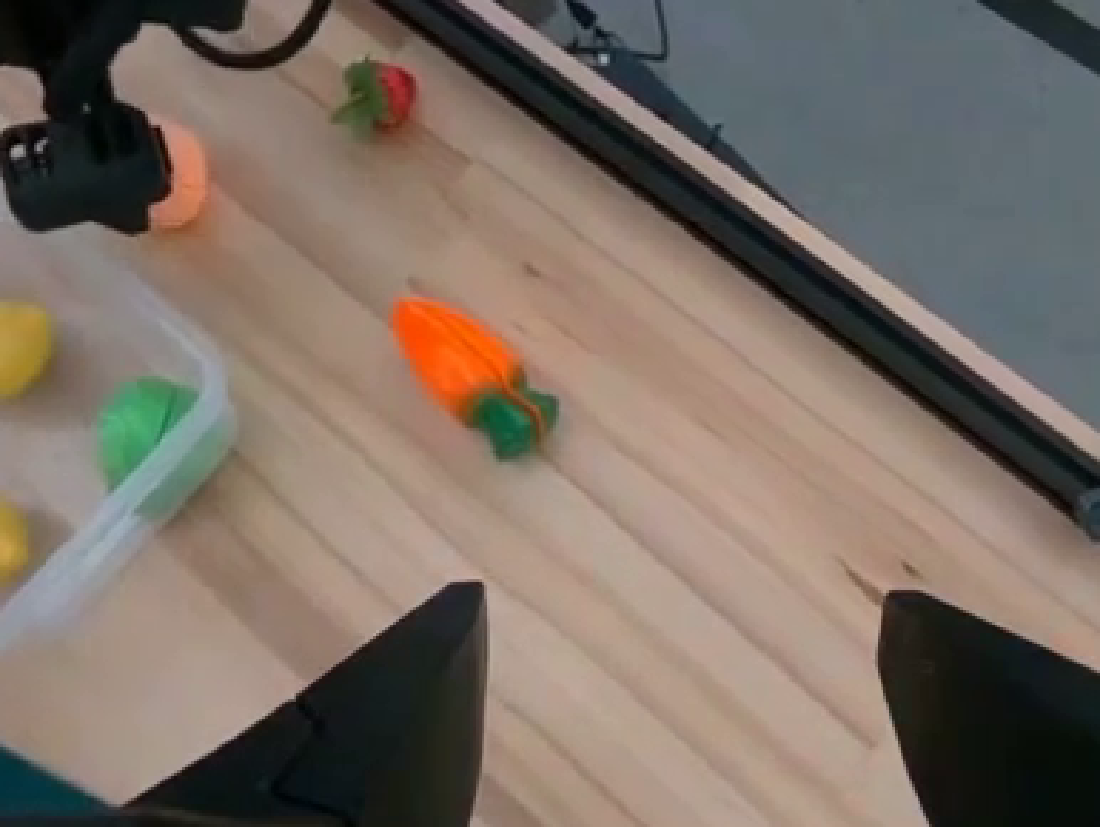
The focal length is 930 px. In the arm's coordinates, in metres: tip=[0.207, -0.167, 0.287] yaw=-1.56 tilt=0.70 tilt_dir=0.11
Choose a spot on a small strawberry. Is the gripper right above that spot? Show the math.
Small strawberry: pixel (380, 86)
Going straight down, the gripper lands at: (669, 749)
Offset right in the image ≈ -0.134 m
Offset up in the image ≈ 0.309 m
Image right, in the arm's axes = (cos(yaw), sin(yaw)) = (cos(-1.56), sin(-1.56)) = (0.011, -1.000)
Image up, in the arm's axes = (-sin(yaw), cos(yaw)) = (1.000, 0.011)
Move = offset right * image right + offset up * image up = -0.134 * (0.011, -1.000) + 0.309 * (1.000, 0.011) = (0.308, 0.137) m
Goal = tip + move = (0.207, -0.167) + (0.308, 0.137) = (0.515, -0.030) m
Length of the move = sqrt(0.308^2 + 0.137^2) = 0.337 m
Lined up (within 0.02 m)? 0.337 >= 0.02, so no
